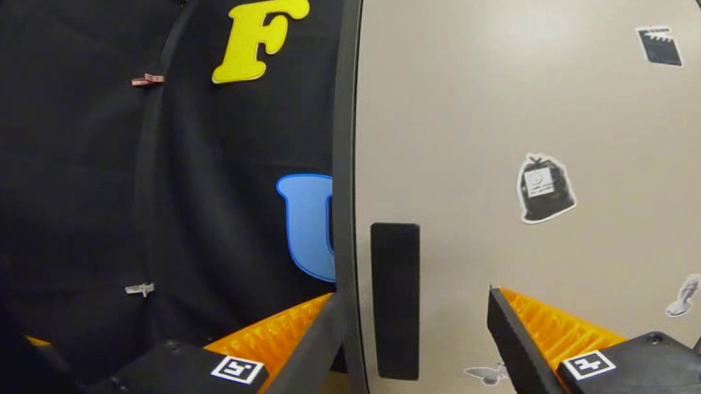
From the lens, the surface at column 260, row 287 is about 779 millimeters away.
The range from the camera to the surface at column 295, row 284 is 783 millimeters.
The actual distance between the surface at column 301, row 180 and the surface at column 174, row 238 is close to 424 millimeters.
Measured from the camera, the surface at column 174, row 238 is 753 millimeters away.
